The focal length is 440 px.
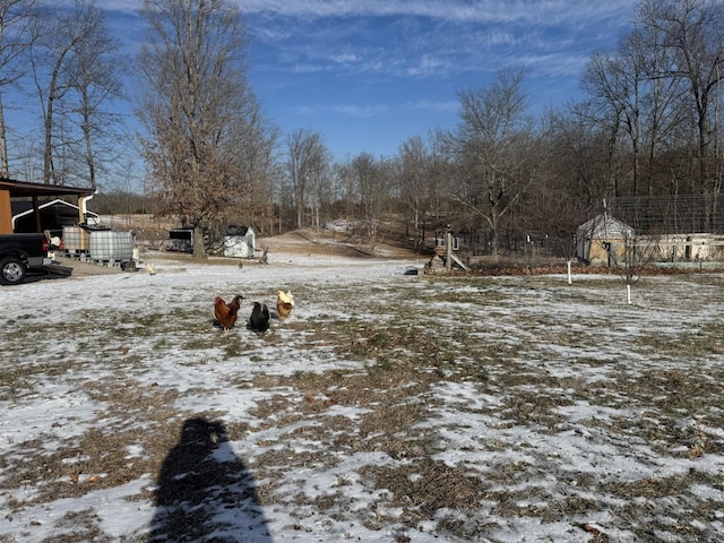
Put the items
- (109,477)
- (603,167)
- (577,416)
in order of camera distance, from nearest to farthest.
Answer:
1. (109,477)
2. (577,416)
3. (603,167)

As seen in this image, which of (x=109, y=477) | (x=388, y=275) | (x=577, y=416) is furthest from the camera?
(x=388, y=275)

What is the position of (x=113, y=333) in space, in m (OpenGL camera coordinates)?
(-4.43, -1.10, -7.88)

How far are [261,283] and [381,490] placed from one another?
523 inches

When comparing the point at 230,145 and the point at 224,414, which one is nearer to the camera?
the point at 224,414

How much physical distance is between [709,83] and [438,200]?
3042 centimetres

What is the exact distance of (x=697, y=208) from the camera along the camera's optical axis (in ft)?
64.8

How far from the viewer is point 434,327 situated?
8.29 meters

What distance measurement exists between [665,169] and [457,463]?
128 ft

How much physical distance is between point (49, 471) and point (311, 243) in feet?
166

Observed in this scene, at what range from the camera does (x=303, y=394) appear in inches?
195

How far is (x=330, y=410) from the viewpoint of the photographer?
452 centimetres

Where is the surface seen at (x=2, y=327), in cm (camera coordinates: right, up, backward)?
(-669, -104, -823)

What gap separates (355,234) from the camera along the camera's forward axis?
5997 cm

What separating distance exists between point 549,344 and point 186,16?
29.1 m

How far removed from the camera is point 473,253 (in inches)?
1554

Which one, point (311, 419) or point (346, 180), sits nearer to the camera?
point (311, 419)

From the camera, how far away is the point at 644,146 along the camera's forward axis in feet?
120

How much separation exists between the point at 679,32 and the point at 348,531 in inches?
1472

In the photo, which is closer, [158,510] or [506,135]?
[158,510]

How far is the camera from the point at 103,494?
3107mm

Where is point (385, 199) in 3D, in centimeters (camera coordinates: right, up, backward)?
(271, 841, -5169)

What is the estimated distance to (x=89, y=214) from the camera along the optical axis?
3155cm
